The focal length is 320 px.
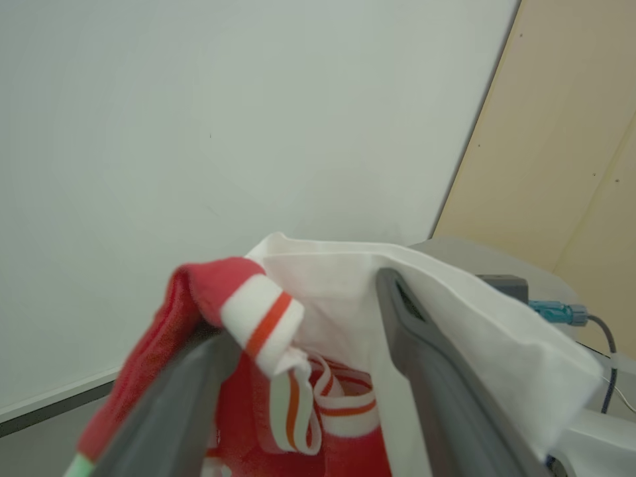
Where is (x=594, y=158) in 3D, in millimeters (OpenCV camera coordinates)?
(997, -288, 1175)

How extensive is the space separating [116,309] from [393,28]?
3.451ft

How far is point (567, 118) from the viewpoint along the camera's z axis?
1265mm

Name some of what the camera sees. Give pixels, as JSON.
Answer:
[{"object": "striped red cuff", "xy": [262, 317]}]

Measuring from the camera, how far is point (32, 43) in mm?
420

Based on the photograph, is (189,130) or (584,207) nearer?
(189,130)

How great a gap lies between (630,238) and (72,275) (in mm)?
1597

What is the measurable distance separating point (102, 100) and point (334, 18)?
1.901ft

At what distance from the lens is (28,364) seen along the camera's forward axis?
0.55 metres

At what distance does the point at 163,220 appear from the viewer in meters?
0.66

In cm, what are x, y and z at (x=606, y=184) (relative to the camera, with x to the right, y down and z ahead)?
(97.8, -18.4, 110.1)

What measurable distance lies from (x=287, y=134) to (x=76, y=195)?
481mm

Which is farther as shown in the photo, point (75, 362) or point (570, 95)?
point (570, 95)

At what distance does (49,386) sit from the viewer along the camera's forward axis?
0.59 m

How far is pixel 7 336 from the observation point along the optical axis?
50.7cm

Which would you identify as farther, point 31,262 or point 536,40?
point 536,40

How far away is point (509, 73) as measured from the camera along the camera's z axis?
1357 millimetres

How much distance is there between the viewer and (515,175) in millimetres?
1411
